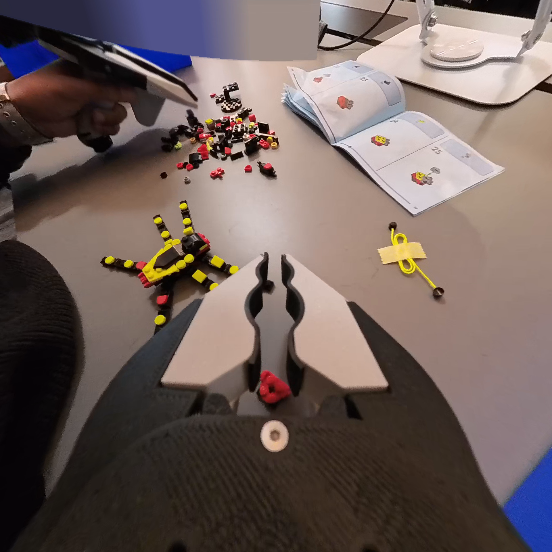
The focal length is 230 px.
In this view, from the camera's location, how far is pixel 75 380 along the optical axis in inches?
7.02

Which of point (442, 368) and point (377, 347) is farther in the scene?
point (442, 368)

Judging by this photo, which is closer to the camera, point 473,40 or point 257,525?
point 257,525

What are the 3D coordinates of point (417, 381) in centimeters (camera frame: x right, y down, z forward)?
(4.0, 3.0, 6.5)

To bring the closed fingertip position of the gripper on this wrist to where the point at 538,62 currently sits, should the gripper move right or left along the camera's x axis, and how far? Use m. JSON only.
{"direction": "right", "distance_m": 0.324}

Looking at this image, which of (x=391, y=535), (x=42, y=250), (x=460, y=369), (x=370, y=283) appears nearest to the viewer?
(x=391, y=535)

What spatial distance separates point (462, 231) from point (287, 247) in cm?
14.8

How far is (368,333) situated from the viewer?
80 mm

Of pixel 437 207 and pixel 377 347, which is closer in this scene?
pixel 377 347

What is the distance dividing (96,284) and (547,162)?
44.0cm

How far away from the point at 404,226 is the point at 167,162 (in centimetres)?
29.5

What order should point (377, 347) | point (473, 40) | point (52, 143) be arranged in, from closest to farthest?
1. point (377, 347)
2. point (473, 40)
3. point (52, 143)

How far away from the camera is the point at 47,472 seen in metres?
0.151

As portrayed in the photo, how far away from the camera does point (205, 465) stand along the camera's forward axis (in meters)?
0.045

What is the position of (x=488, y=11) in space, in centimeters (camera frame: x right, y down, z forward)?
(115.2, -143.4, 125.7)

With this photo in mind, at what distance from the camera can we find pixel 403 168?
0.235 m

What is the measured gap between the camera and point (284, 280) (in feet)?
0.431

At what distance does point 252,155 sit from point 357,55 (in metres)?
0.278

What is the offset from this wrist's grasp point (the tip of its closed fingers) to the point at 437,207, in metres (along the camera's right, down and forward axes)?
(0.146, -0.047, 0.056)

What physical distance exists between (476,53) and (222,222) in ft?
1.298

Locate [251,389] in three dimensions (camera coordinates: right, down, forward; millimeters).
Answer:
(-16, 77, 157)

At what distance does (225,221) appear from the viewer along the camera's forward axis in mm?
238

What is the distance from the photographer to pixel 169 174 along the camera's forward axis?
291 millimetres

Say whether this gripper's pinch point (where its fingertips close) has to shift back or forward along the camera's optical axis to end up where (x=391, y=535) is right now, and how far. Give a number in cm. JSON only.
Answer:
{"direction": "back", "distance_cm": 11.5}

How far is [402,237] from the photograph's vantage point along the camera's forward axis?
198 mm

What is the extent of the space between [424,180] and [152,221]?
28.2 centimetres

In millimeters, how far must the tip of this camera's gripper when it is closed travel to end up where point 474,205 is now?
189
